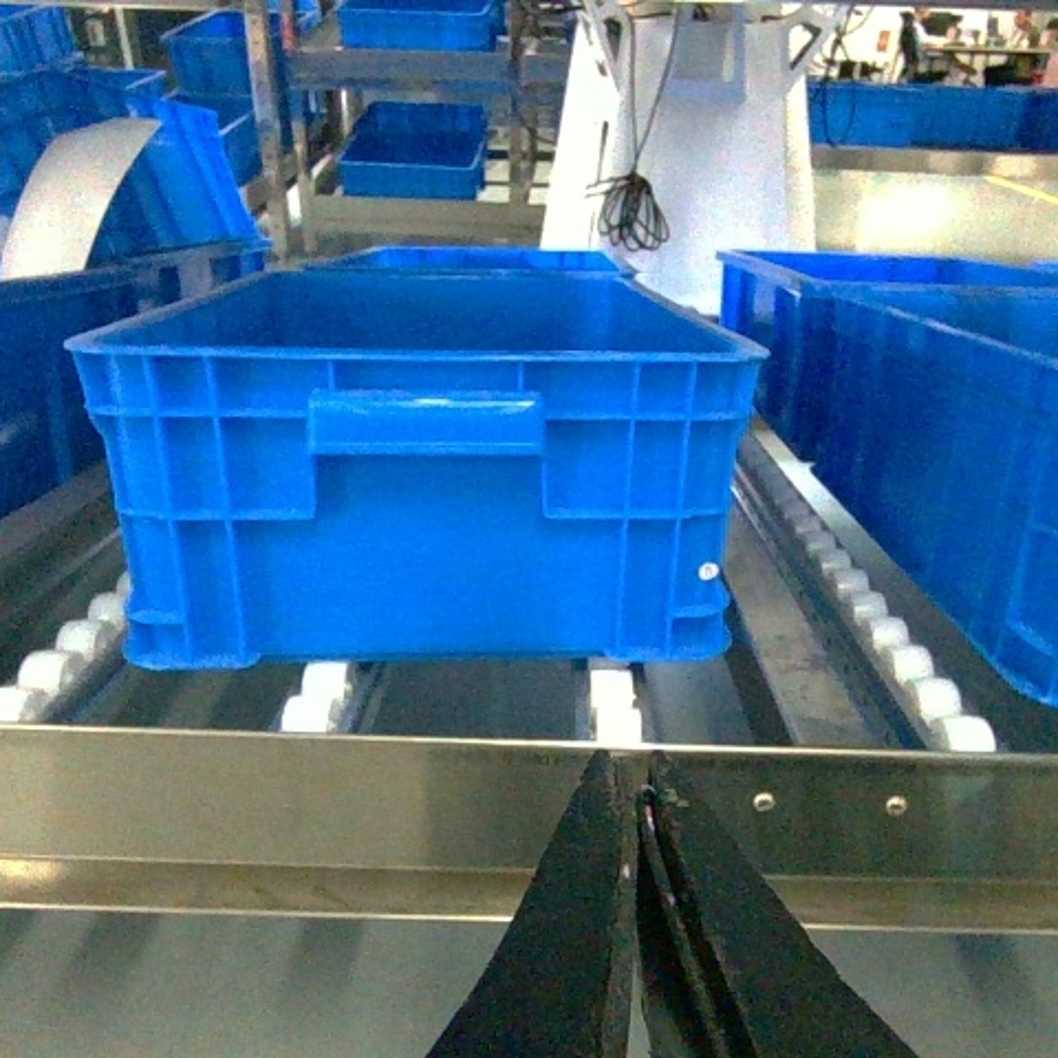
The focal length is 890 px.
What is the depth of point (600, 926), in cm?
7.0
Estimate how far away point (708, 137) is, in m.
1.54
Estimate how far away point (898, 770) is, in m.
0.37
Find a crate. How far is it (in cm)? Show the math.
Location: (369, 463)
Edge pixels: (111, 471), (732, 459)
Span in the image = sqrt((732 - 111)**2 + (471 - 459)**2) = 621 px
Actual span ~ 29.3 cm
Depth = focal length * actual span / span in the image = 890 * 29.3 / 621 = 42.0 cm
